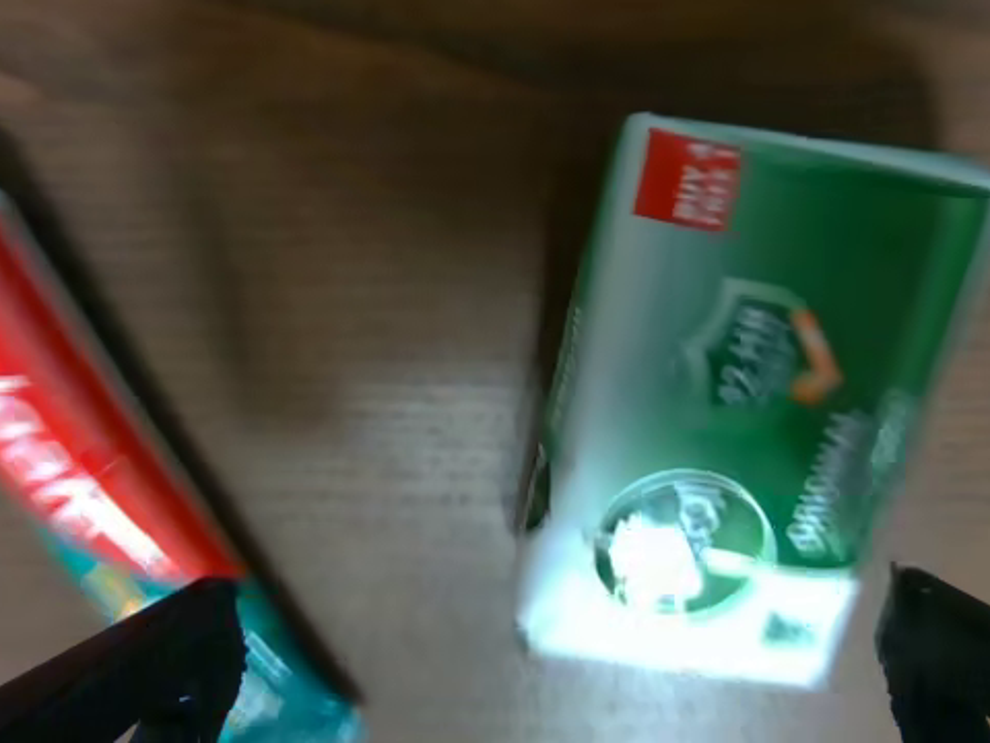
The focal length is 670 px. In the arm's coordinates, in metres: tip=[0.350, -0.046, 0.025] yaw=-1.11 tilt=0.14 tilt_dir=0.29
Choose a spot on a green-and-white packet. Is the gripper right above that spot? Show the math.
Green-and-white packet: pixel (749, 393)
Going straight down, the gripper lands at: (541, 564)
Error right in the image ≈ 0.029 m
Error up in the image ≈ 0.029 m
Image right, in the arm's axes = (cos(yaw), sin(yaw)) = (cos(-1.11), sin(-1.11)) = (0.445, -0.896)
Image up, in the arm's axes = (-sin(yaw), cos(yaw)) = (0.896, 0.445)
Move = error right × image right + error up × image up = 0.029 × (0.445, -0.896) + 0.029 × (0.896, 0.445) = (0.039, -0.013) m
Goal = tip + move = (0.350, -0.046) + (0.039, -0.013) = (0.389, -0.059) m
Distance to move = √(0.039² + (-0.013)²) = 0.041 m
Lined up (within 0.02 m)? 0.041 ≥ 0.02, so no
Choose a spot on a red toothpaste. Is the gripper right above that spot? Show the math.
Red toothpaste: pixel (48, 432)
Going straight down, the gripper lands at: (541, 564)
Error right in the image ≈ -0.078 m
Error up in the image ≈ 0.019 m
Image right, in the arm's axes = (cos(yaw), sin(yaw)) = (cos(-1.11), sin(-1.11)) = (0.445, -0.896)
Image up, in the arm's axes = (-sin(yaw), cos(yaw)) = (0.896, 0.445)
Move = error right × image right + error up × image up = -0.078 × (0.445, -0.896) + 0.019 × (0.896, 0.445) = (-0.018, 0.078) m
Goal = tip + move = (0.350, -0.046) + (-0.018, 0.078) = (0.332, 0.032) m
Distance to move = √((-0.018)² + 0.078²) = 0.080 m
Lined up (within 0.02 m)? 0.080 ≥ 0.02, so no
